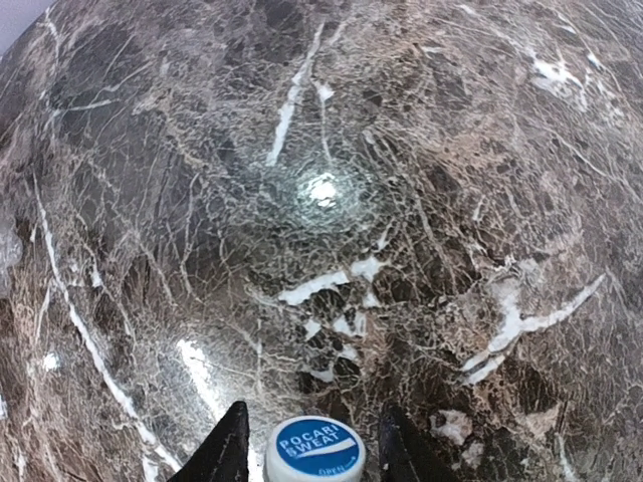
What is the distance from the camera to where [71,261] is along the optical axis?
0.152m

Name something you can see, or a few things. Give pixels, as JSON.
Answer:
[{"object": "blue cap", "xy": [315, 447]}]

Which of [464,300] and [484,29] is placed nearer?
[464,300]

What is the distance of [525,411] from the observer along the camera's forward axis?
0.324ft

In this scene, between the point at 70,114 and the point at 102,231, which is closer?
the point at 102,231

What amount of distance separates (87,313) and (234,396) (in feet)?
0.285

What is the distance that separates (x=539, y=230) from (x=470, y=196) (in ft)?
0.101

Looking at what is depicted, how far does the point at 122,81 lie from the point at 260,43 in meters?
0.092

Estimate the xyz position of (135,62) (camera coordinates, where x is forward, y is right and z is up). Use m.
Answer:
(0.175, -0.110, 0.112)

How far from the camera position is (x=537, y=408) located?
0.098 meters

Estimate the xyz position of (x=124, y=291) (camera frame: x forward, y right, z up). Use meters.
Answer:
(0.141, -0.086, -0.023)

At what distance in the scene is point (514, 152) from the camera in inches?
4.72

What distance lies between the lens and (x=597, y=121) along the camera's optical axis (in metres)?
0.114

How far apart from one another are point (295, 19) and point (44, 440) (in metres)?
0.275

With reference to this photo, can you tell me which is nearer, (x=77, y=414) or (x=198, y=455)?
(x=198, y=455)

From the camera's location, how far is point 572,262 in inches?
4.19

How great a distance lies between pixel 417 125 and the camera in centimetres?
13.0

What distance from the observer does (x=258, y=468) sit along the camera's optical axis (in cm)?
11.3
